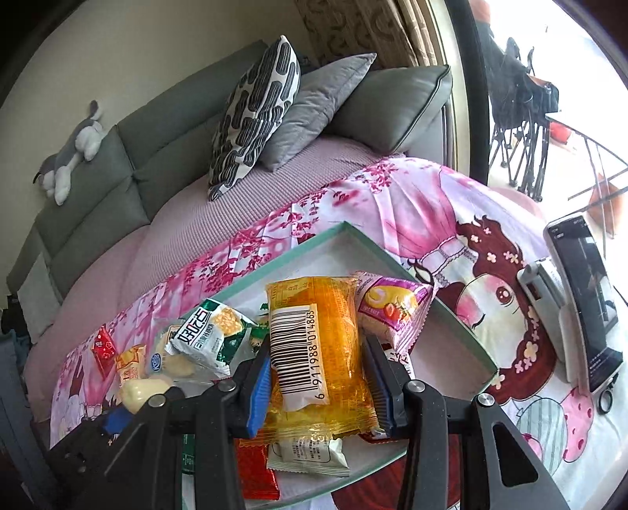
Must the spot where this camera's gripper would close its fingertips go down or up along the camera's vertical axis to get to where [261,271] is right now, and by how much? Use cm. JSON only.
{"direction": "up", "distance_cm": 4.3}

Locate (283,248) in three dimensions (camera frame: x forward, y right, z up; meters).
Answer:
(0.331, -0.047, 0.039)

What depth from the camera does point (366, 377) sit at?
0.101 m

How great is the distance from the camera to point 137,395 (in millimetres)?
124

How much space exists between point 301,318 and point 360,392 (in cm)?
4.4

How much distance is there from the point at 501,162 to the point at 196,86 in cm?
153.2

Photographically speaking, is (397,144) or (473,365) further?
(397,144)

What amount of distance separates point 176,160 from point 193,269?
68.2cm

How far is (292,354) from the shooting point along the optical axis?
0.336 feet

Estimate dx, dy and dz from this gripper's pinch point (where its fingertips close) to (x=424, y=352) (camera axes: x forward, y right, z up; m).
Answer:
(0.048, 0.085, -0.026)

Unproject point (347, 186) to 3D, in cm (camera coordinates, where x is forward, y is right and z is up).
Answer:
(38.0, 4.8, 14.9)

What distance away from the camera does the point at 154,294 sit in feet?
1.248

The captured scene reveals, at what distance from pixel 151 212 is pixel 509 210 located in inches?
44.89

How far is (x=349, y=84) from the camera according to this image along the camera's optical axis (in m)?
0.449

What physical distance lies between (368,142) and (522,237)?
39.4cm

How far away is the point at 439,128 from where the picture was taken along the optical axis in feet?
1.507

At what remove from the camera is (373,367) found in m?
0.092

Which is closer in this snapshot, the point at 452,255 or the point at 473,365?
the point at 473,365

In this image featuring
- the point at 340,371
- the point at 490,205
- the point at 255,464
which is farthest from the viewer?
the point at 490,205

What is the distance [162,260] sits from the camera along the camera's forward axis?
446 millimetres

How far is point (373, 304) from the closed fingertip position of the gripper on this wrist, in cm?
6.2

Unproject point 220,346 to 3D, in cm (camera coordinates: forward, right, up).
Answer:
(18.7, -8.3, -5.9)

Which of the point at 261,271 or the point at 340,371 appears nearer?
the point at 340,371

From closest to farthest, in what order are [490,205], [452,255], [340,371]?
[340,371] → [452,255] → [490,205]

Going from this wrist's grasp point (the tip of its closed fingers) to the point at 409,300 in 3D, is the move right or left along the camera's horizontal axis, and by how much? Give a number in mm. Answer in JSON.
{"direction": "right", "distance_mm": 65}

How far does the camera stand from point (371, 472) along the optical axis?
112mm

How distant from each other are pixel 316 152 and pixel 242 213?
0.770ft
